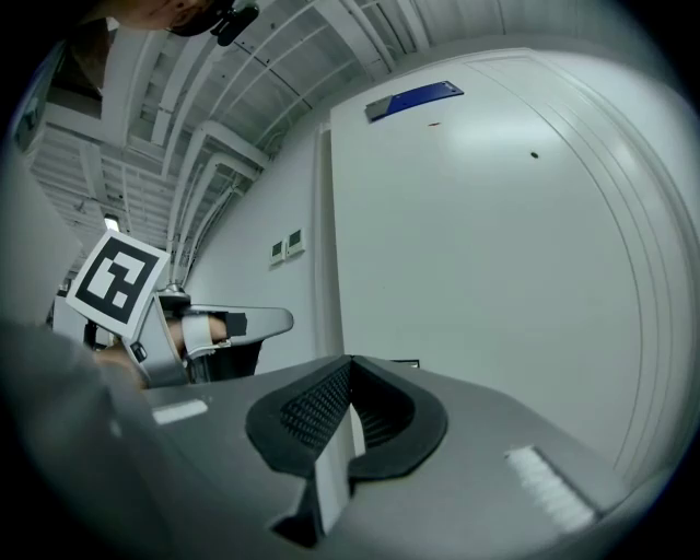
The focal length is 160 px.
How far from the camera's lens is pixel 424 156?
27.1cm

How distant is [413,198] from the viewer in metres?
0.269

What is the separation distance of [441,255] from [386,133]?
13.27 inches

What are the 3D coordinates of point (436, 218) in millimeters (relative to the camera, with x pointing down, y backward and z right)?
(-94, -244, 136)

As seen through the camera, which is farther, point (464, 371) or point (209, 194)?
point (209, 194)

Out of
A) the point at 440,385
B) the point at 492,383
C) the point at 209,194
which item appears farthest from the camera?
the point at 209,194

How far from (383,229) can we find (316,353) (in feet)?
1.149

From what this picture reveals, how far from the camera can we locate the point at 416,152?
11.12 inches

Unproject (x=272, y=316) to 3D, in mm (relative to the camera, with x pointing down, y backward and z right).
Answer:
(40, -147, -78)

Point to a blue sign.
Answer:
(416,98)

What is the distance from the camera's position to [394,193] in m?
0.290

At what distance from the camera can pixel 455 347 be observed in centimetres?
19.7

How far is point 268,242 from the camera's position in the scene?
0.642 metres

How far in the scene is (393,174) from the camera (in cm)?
29.8

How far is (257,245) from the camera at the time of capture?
2.295ft

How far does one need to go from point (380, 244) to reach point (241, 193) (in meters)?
1.271

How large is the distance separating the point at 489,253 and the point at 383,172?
25.5 cm

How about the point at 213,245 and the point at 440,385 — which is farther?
the point at 213,245
